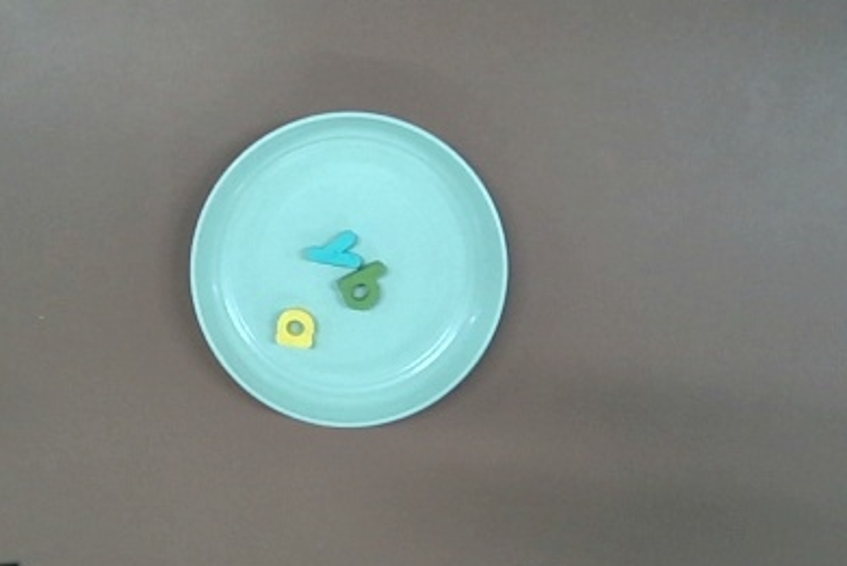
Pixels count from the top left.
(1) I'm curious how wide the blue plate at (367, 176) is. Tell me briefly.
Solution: Close to 19.6 cm.
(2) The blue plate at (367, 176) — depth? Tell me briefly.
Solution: The depth is 53.2 cm.
